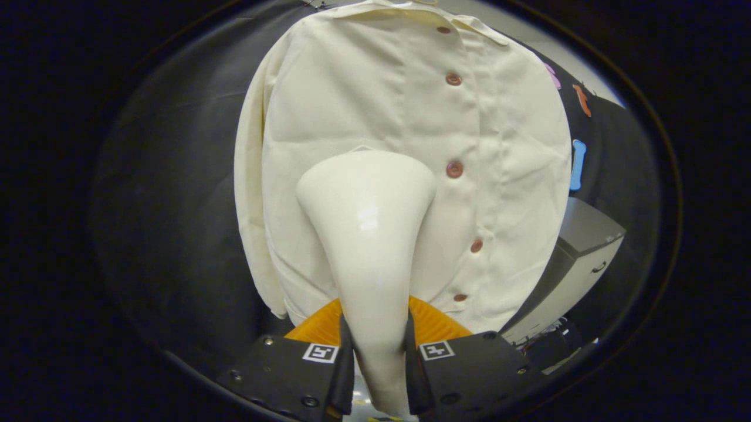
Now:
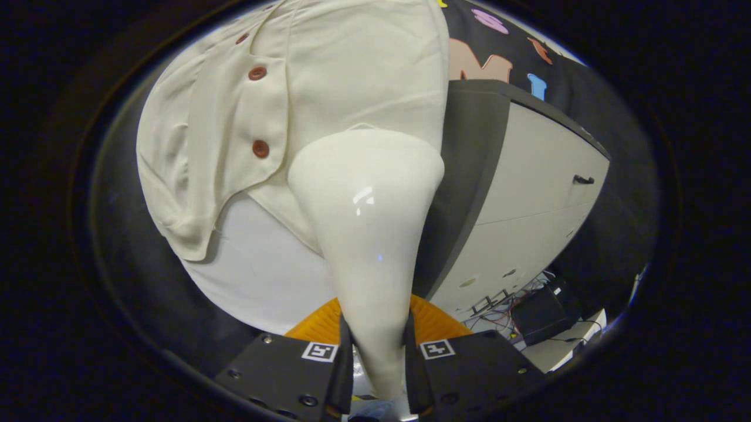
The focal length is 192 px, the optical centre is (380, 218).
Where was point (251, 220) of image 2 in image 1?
hidden
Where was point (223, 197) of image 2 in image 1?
hidden
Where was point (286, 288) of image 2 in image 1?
hidden
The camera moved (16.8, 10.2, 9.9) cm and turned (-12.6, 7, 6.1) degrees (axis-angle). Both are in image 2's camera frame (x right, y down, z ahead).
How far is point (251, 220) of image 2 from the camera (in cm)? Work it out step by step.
In image 1: hidden, so can't triangulate
Depth ≈ 14.6 cm
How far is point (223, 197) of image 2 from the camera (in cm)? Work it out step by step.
In image 1: hidden, so can't triangulate
Depth ≈ 12.7 cm
